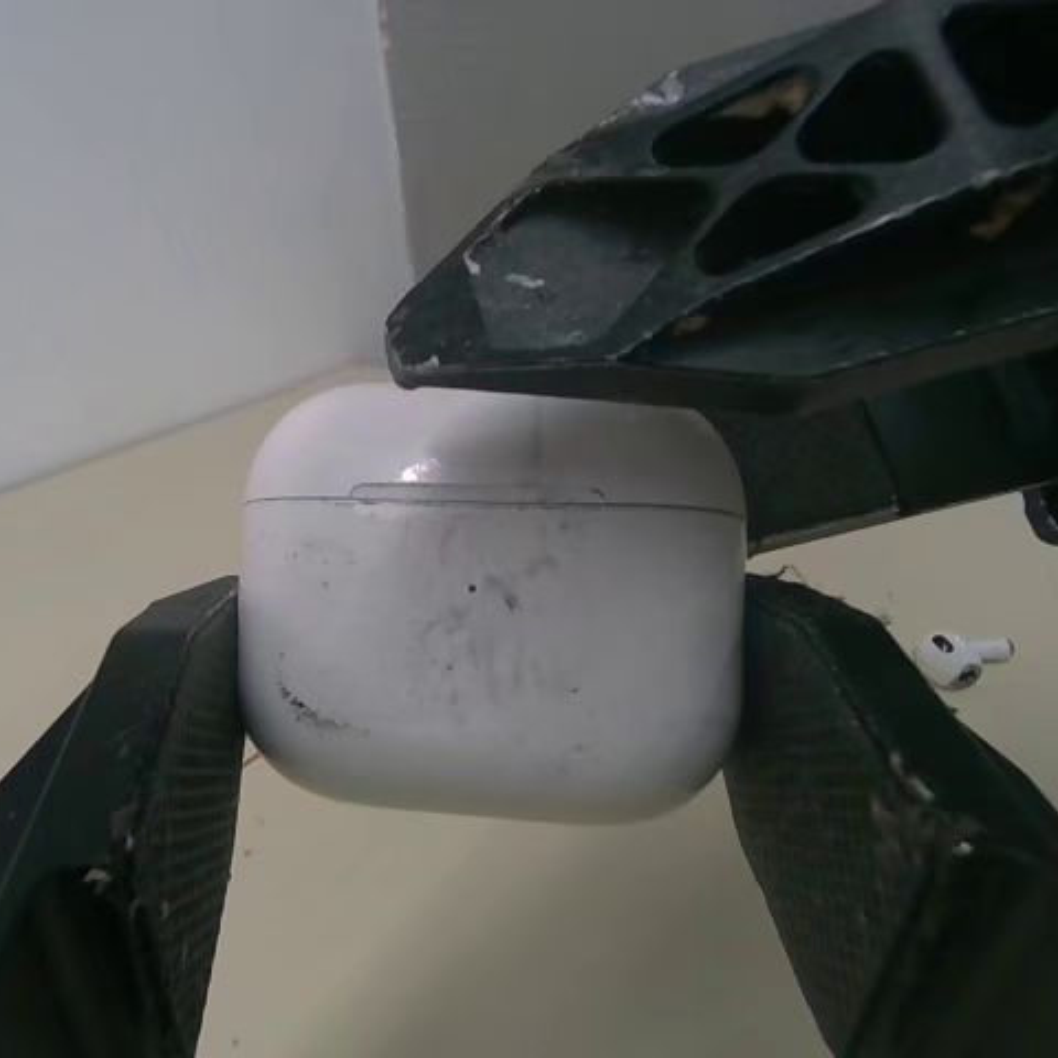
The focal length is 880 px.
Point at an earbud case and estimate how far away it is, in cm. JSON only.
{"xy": [492, 596], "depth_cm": 8.0}
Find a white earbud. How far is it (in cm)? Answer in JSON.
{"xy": [964, 651], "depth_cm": 27.6}
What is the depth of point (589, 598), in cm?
7.9
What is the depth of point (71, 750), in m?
0.07
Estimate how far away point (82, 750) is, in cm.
6.6
